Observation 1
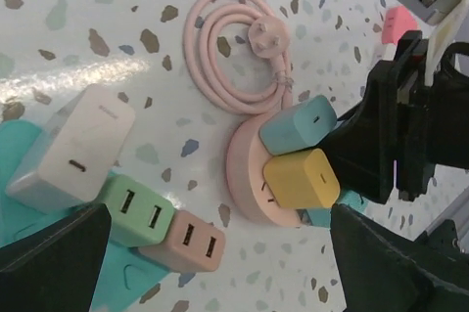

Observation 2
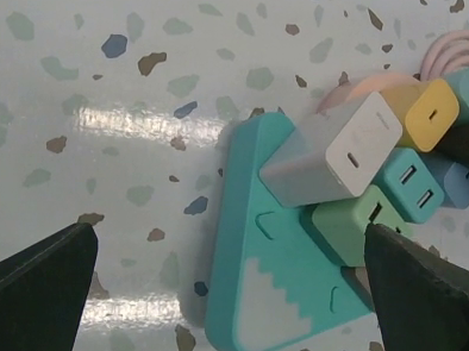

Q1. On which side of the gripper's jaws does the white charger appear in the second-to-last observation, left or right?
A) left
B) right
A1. A)

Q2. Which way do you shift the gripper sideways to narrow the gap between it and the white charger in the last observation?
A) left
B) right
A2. B)

